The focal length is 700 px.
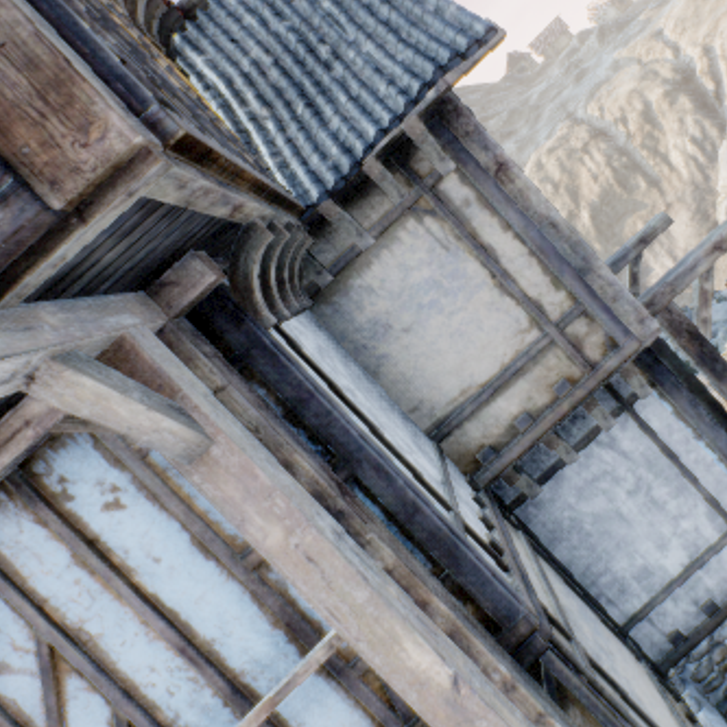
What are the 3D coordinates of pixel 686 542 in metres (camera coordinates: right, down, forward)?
(3.43, 1.86, 7.26)

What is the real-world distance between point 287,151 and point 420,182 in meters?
1.29

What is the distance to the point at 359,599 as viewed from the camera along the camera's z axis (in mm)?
3334

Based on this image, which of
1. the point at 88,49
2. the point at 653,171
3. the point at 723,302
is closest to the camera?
the point at 88,49

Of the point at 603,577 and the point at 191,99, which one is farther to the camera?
the point at 603,577

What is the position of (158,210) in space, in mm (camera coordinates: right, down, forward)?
(-804, -630, 2882)

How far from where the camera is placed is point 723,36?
48292 mm

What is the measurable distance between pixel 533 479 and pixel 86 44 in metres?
5.99

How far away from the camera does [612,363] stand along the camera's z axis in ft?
20.8

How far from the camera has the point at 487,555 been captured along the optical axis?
190 inches

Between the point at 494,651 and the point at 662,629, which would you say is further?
the point at 662,629

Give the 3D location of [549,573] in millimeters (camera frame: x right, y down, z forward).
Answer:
(1724, 1870, 6473)

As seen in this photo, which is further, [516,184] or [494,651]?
[516,184]

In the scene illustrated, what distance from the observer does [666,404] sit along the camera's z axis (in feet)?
22.8

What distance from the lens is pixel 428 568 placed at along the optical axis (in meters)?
4.34

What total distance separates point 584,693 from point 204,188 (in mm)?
3659

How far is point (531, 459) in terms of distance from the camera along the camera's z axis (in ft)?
23.8

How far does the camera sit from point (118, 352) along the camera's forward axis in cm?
322

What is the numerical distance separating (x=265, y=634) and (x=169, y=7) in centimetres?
655

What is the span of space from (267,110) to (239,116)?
36 cm

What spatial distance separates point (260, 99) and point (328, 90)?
2.62 ft

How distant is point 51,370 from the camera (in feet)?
8.72

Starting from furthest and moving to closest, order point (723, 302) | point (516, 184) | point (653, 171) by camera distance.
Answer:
1. point (653, 171)
2. point (723, 302)
3. point (516, 184)
